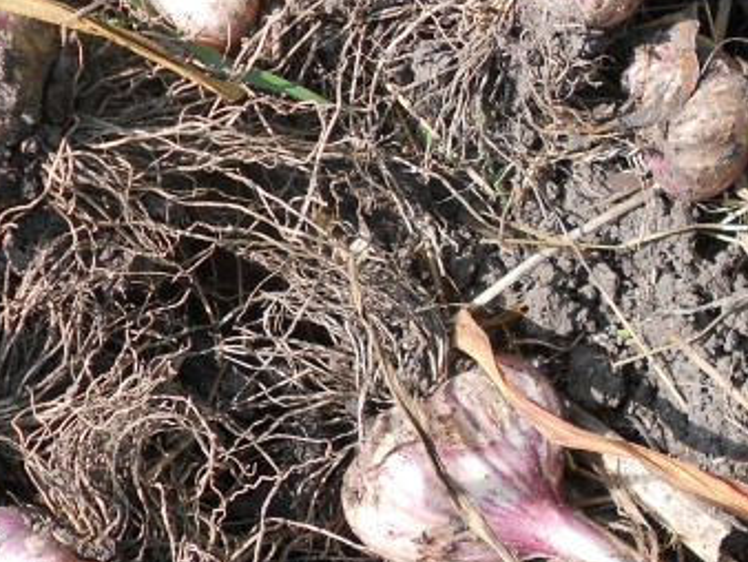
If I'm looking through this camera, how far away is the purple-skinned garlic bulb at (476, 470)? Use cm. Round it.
29
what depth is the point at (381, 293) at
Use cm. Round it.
30
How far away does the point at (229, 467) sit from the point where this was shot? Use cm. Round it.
31
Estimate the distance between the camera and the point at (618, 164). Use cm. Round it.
31
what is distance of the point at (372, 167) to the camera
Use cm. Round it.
31
